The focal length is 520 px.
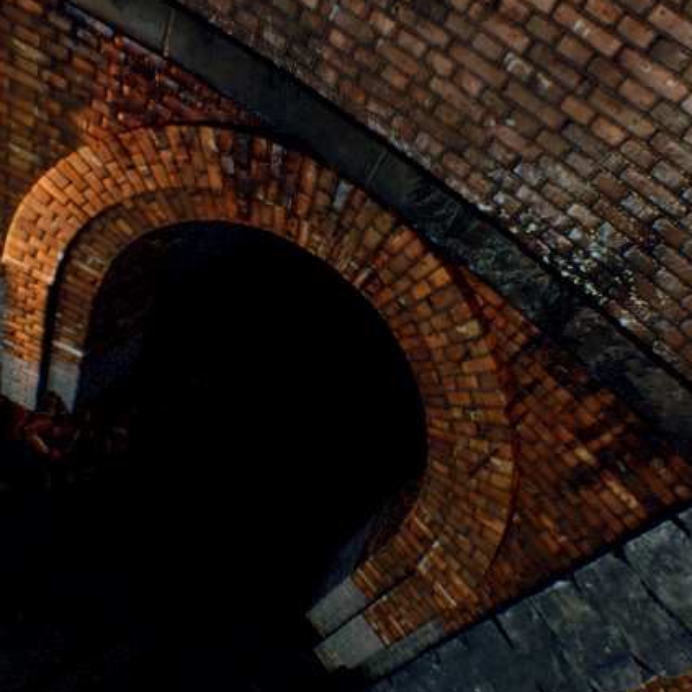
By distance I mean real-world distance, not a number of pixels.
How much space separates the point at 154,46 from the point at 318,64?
0.97 m

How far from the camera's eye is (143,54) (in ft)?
10.4

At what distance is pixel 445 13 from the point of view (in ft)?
8.24

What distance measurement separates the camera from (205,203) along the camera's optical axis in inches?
144

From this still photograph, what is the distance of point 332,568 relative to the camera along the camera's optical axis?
19.2 ft

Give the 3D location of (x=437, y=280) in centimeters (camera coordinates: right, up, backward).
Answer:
(54, 38, -303)

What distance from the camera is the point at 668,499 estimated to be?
2794 mm

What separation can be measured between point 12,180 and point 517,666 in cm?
497

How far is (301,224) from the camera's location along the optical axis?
3.47 meters

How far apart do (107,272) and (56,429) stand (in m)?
2.22

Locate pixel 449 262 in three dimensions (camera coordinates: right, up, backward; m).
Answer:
(0.61, 0.49, -3.04)

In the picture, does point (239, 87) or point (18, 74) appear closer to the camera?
point (239, 87)

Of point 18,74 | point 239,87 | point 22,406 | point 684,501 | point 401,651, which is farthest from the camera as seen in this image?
point 22,406

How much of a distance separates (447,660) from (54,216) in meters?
4.42

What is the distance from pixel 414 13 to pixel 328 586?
16.7 feet

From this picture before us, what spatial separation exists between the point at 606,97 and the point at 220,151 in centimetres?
216

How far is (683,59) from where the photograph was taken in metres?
2.15

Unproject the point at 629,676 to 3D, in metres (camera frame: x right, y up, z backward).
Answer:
(1.63, -1.89, -2.98)

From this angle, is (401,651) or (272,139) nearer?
(272,139)

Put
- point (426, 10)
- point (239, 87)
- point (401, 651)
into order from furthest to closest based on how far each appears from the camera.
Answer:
point (401, 651) > point (239, 87) > point (426, 10)

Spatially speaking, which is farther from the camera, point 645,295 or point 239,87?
point 239,87

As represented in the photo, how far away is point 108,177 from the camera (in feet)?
11.8

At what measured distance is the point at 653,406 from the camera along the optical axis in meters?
2.62
